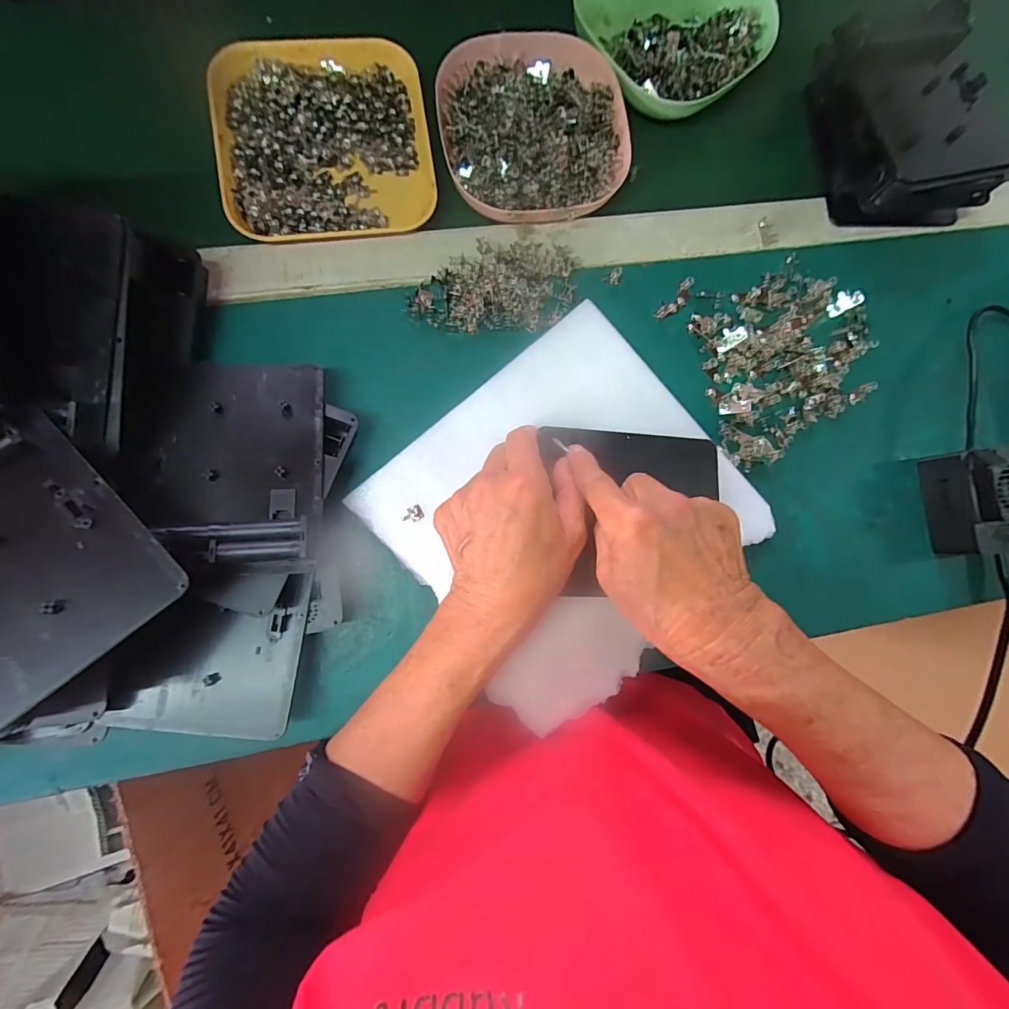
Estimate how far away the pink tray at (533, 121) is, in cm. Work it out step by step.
Edge pixels: (438, 127), (630, 127)
True span ≈ 14.1 cm
Apparent span = 630 − 438 = 192 px
Focal length ≈ 450 px
Depth = focal length × true span / apparent span = 450 × 14.1 / 192 = 33.0 cm
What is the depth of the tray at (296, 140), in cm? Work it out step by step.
Edge pixels: (213, 143), (430, 143)
True span ≈ 15.9 cm
Apparent span = 430 − 213 = 217 px
Depth = focal length × true span / apparent span = 450 × 15.9 / 217 = 33.0 cm
